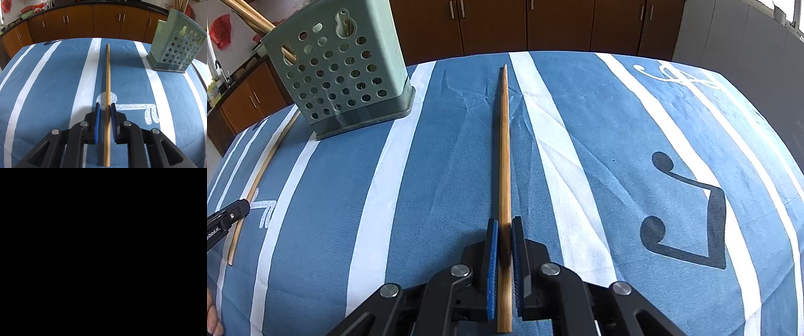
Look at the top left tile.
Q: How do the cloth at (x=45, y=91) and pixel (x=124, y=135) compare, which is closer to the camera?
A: pixel (x=124, y=135)
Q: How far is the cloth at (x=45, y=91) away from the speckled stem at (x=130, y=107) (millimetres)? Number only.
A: 149
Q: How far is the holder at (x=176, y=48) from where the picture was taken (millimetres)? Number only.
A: 138
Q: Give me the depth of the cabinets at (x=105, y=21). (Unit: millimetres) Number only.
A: 1051
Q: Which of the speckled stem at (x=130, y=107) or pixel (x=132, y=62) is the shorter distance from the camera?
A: speckled stem at (x=130, y=107)
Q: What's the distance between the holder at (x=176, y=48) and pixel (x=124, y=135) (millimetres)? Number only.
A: 192
